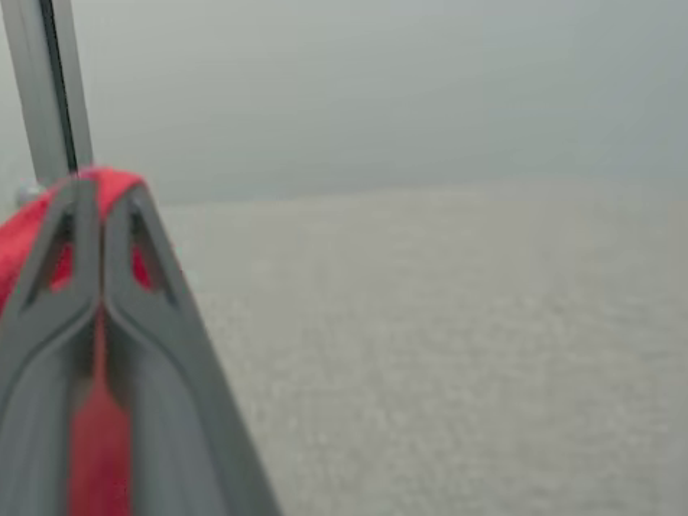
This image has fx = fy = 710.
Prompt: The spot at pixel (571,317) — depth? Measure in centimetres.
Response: The depth of the spot at pixel (571,317) is 38.8 centimetres.

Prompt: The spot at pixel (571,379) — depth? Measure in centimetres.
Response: The depth of the spot at pixel (571,379) is 34.8 centimetres.

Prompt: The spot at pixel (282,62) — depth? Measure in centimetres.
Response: The depth of the spot at pixel (282,62) is 67.4 centimetres.

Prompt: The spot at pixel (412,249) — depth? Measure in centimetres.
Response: The depth of the spot at pixel (412,249) is 43.7 centimetres.

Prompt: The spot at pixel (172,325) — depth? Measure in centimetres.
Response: The depth of the spot at pixel (172,325) is 7.7 centimetres.

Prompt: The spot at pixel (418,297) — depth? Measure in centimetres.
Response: The depth of the spot at pixel (418,297) is 39.3 centimetres.

